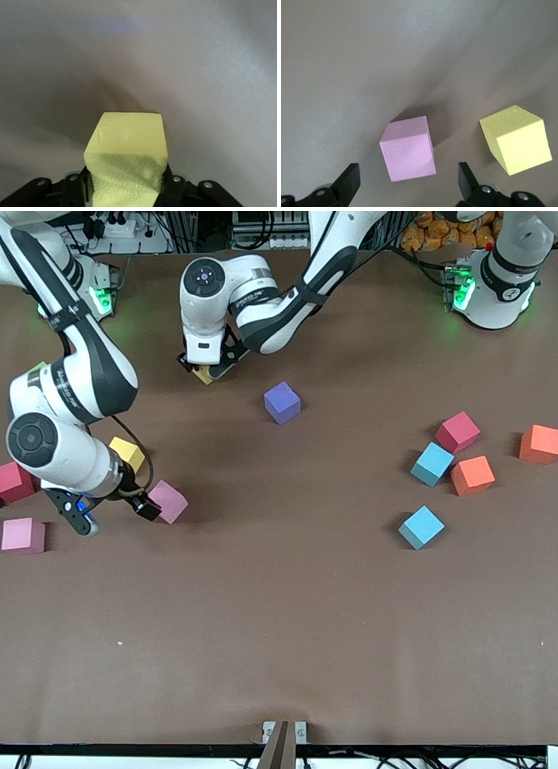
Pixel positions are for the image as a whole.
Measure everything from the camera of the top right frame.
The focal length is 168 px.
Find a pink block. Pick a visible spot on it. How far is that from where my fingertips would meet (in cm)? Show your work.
Where the fingertips would meet: pixel (409, 165), depth ≈ 16.4 cm
Pink block: pixel (408, 148), depth ≈ 20.1 cm
Ahead = object depth − fingertip depth = 20.1 − 16.4 = 3.7 cm
Right of the fingertips ≈ -0.4 cm
Down from the fingertips ≈ -0.6 cm
Distance = √(ahead² + right² + down²) = √(3.7² + (-0.4)² + (-0.6)²) = 3.8 cm
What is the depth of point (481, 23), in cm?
22.4
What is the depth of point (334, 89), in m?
0.245
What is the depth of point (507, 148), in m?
0.211
